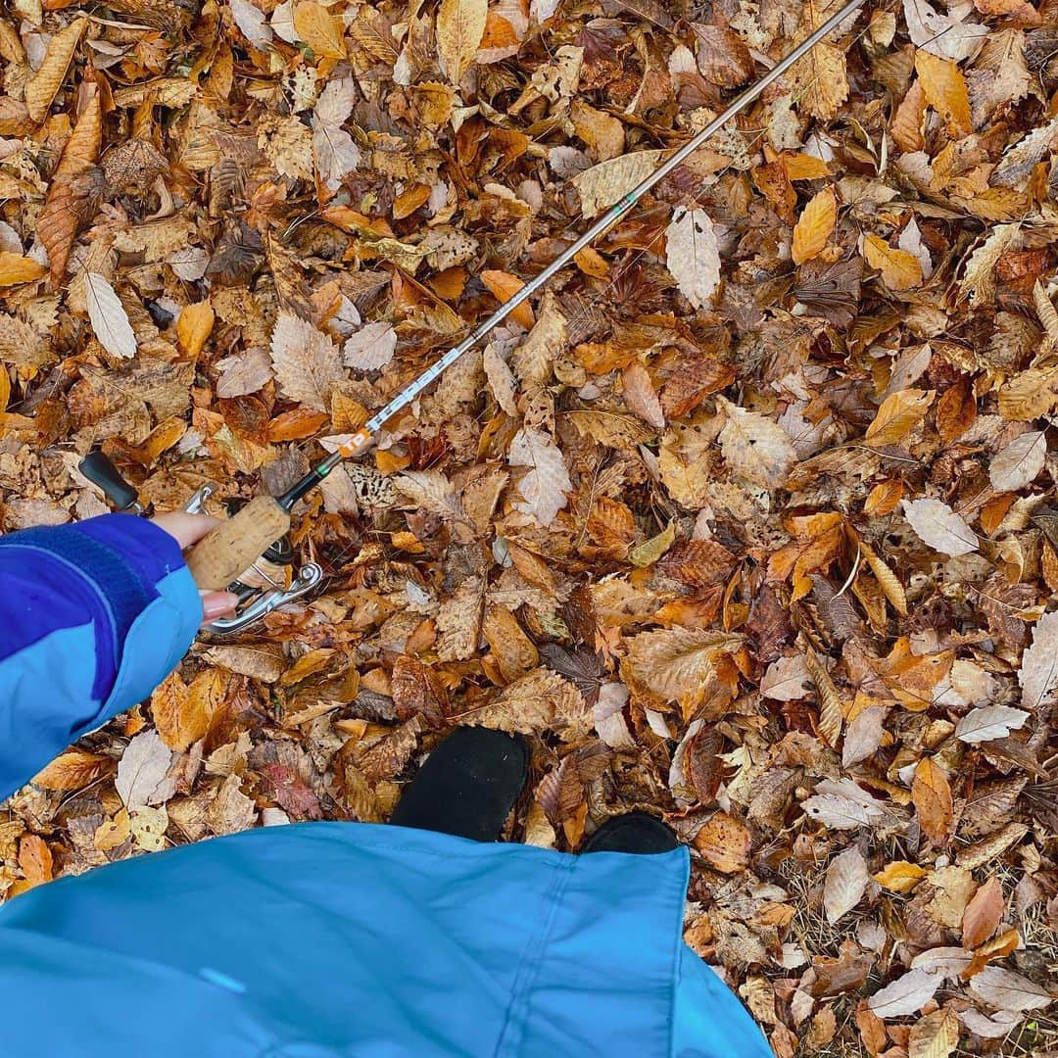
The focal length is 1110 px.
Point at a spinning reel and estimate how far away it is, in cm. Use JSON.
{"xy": [249, 583], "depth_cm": 73.9}
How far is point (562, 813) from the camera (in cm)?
83.4
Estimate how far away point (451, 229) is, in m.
0.818
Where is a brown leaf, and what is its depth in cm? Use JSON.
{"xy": [53, 69], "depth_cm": 81.8}
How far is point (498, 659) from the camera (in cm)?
82.8
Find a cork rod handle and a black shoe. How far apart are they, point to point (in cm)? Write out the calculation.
Cork rod handle: pixel (237, 543), depth ≈ 66.2 cm
Black shoe: pixel (466, 785), depth ≈ 81.7 cm
Offset across the image ≈ 22.1 cm
Depth offset = 81.7 - 66.2 = 15.5 cm
Straight-line distance = √(offset across the image² + depth offset²) = √(22.1² + 15.5²) = 27.0 cm
